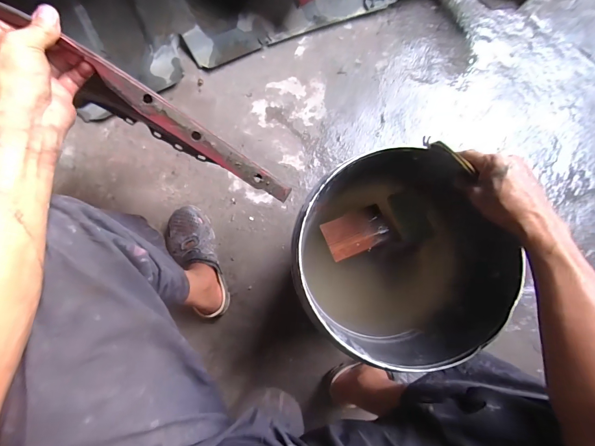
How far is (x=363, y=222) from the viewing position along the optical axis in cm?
57.6

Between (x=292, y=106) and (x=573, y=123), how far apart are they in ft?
2.49

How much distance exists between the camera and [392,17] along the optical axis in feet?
3.00

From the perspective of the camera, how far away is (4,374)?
0.806ft

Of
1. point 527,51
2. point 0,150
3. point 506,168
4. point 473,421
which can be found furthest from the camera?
point 527,51

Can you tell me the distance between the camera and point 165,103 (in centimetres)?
37.4

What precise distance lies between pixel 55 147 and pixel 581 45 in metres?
1.28

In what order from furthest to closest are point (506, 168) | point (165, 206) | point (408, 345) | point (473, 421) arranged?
point (165, 206), point (408, 345), point (506, 168), point (473, 421)

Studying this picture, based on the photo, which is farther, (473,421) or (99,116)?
(99,116)

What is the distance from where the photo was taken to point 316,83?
0.85 metres

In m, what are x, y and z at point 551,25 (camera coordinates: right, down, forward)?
(0.731, -0.568, 0.900)

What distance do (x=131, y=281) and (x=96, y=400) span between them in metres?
0.12

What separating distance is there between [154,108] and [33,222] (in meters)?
0.18

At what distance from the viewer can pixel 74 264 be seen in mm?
311

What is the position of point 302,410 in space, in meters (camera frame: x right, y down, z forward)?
(0.010, 0.430, 0.718)

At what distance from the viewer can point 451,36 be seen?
899mm

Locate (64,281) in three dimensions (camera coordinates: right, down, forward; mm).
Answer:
(-227, 57, 305)

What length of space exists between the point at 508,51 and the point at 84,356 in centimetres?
117.0

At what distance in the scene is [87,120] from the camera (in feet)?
2.71

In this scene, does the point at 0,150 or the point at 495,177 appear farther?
the point at 495,177

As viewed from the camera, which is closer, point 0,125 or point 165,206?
point 0,125

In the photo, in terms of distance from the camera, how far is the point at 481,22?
0.91m

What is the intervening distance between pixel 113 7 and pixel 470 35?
3.299 feet
